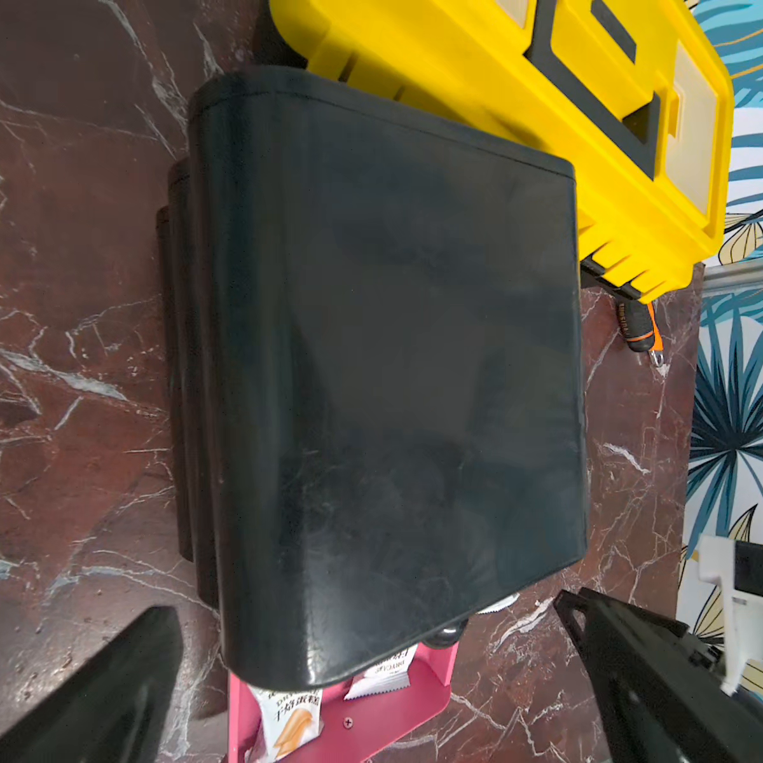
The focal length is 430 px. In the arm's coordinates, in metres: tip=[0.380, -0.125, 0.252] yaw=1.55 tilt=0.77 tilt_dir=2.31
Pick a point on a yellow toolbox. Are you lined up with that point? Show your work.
Yellow toolbox: pixel (596, 81)
Spot straight below the gripper: (287, 551)
Error right in the image ≈ 0.194 m
Error up in the image ≈ 0.223 m
Image right, in the arm's axes = (cos(yaw), sin(yaw)) = (cos(1.55), sin(1.55)) = (0.021, 1.000)
Image up, in the arm's axes = (-sin(yaw), cos(yaw)) = (-1.000, 0.021)
Move = error right × image right + error up × image up = 0.194 × (0.021, 1.000) + 0.223 × (-1.000, 0.021) = (-0.219, 0.199) m
Target = tip + move = (0.380, -0.125) + (-0.219, 0.199) = (0.161, 0.074) m
Distance to move = √((-0.219)² + 0.199²) = 0.296 m
Lined up (within 0.02 m)? 0.296 ≥ 0.02, so no
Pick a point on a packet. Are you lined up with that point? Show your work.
Packet: pixel (291, 727)
Spot straight below the gripper: (287, 551)
Error right in the image ≈ 0.058 m
Error up in the image ≈ -0.151 m
Image right, in the arm's axes = (cos(yaw), sin(yaw)) = (cos(1.55), sin(1.55)) = (0.021, 1.000)
Image up, in the arm's axes = (-sin(yaw), cos(yaw)) = (-1.000, 0.021)
Move = error right × image right + error up × image up = 0.058 × (0.021, 1.000) + (-0.151) × (-1.000, 0.021) = (0.152, 0.055) m
Target = tip + move = (0.380, -0.125) + (0.152, 0.055) = (0.532, -0.070) m
Distance to move = √(0.152² + 0.055²) = 0.162 m
Lined up (within 0.02 m)? 0.162 ≥ 0.02, so no
